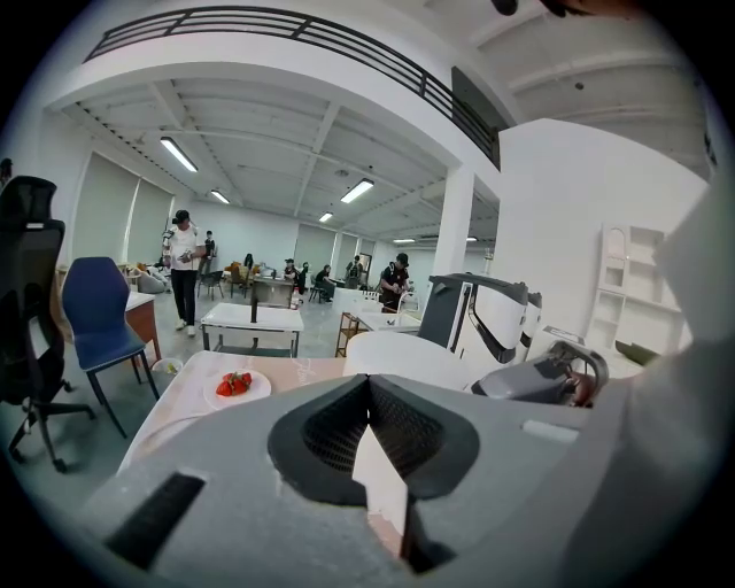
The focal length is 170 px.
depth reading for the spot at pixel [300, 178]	10.1 ft.
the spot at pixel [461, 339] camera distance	3.4 ft.
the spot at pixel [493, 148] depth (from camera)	6.7 ft.
